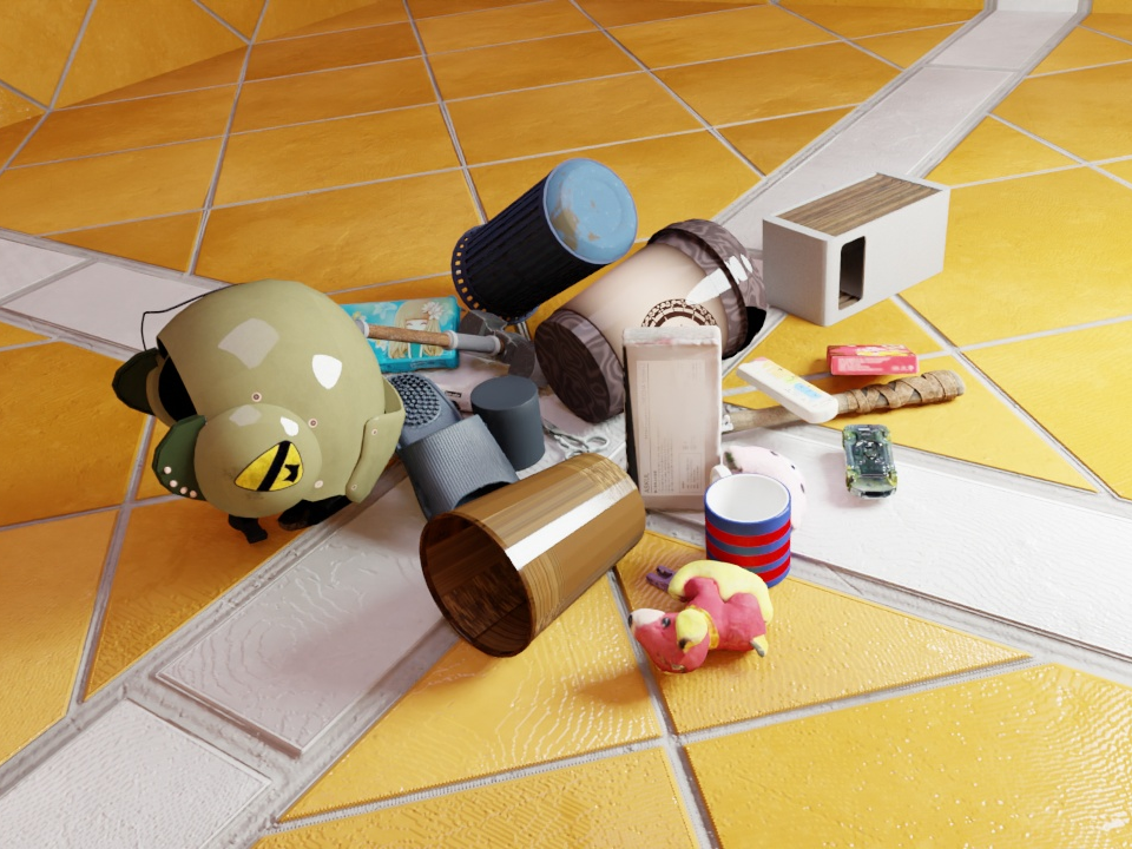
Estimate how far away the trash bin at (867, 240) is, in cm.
139.9
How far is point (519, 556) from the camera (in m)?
0.88
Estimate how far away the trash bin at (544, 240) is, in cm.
132.9
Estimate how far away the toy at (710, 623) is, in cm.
88.3
